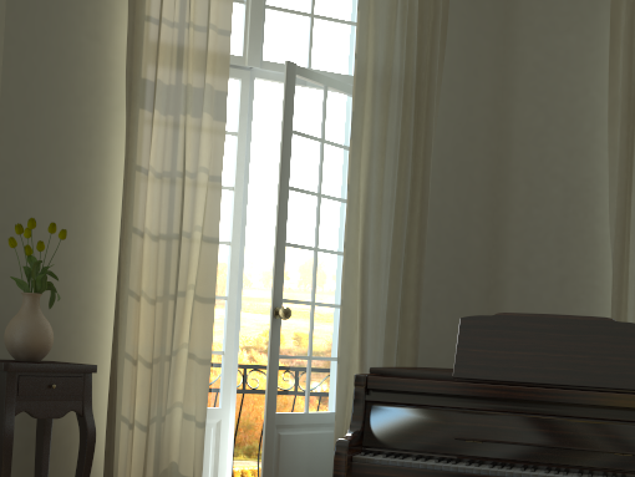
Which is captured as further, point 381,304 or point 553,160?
point 553,160

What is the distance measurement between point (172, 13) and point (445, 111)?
1.72 m

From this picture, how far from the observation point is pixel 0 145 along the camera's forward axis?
4946 mm

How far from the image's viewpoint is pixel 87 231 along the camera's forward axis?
16.8 ft

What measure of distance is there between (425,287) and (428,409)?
5.79ft

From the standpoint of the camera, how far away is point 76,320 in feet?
16.6

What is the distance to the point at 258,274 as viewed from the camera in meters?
13.4

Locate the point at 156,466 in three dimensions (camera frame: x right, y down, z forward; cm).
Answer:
(-75, 106, 506)

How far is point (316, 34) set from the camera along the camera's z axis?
617 cm

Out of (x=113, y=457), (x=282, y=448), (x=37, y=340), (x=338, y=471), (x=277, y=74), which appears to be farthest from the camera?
(x=277, y=74)

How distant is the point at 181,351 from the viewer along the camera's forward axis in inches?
206

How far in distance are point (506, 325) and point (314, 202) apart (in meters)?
1.74

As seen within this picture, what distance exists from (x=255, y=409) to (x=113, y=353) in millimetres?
8363

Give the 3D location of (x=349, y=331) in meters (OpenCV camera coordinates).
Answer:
(0.16, 0.47, 5.60)

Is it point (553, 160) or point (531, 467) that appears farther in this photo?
point (553, 160)

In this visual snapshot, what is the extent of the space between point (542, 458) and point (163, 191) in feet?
6.88

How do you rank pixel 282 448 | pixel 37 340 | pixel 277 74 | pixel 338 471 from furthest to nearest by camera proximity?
pixel 277 74 → pixel 282 448 → pixel 37 340 → pixel 338 471

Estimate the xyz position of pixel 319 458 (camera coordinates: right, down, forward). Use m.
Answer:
(0.01, 1.19, 5.91)

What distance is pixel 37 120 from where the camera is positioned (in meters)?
5.04

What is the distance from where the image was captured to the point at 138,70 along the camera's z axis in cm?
515

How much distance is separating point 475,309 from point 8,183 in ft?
8.78

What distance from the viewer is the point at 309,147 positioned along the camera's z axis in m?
5.89

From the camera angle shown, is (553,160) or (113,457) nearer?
(113,457)
